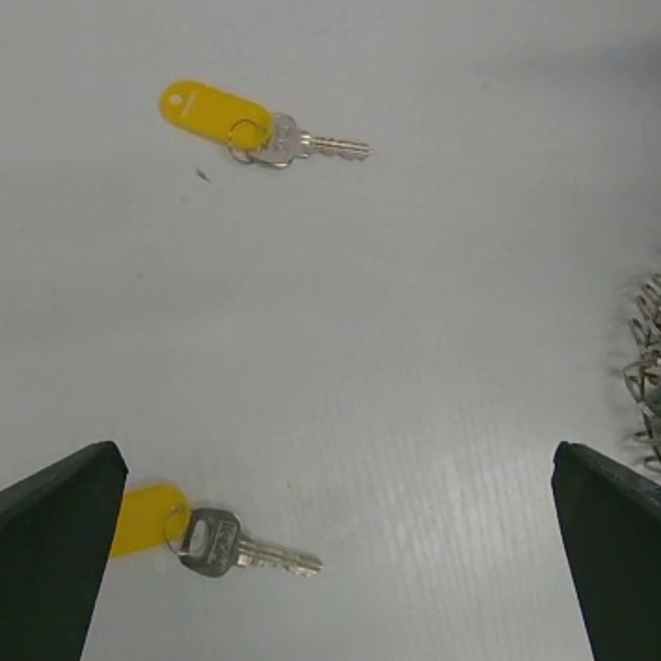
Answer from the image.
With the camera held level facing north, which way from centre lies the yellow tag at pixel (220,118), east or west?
west

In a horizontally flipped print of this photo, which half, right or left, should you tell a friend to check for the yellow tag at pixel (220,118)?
right

